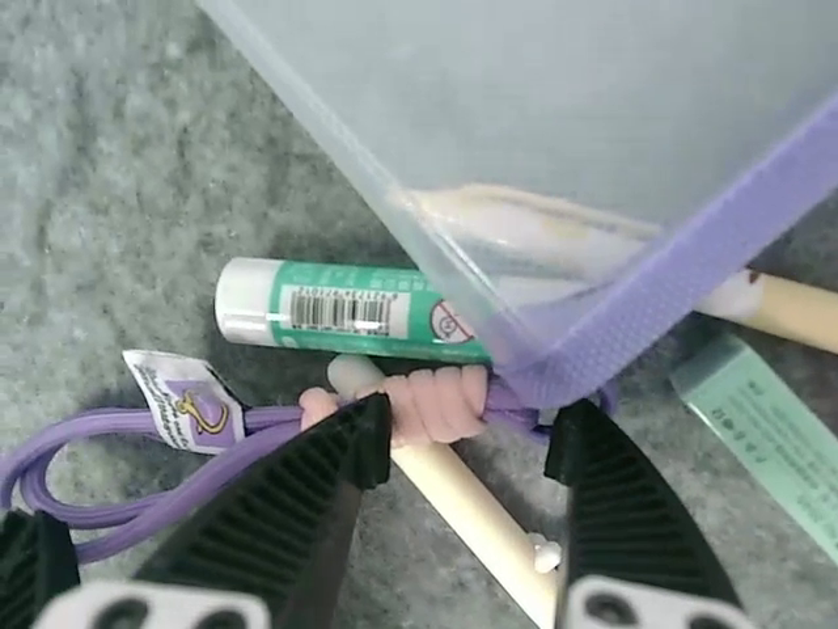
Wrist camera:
The green glue stick is approximately 1.9 cm in width.
The length of the green glue stick is about 5.4 cm.
In terms of distance to the camera, between the cream pencil and the mint-green packet the larger belongs to the cream pencil.
Measured point to point, the mint-green packet @ x=761, y=421 and the cream pencil @ x=470, y=505 are 6.3 cm apart.
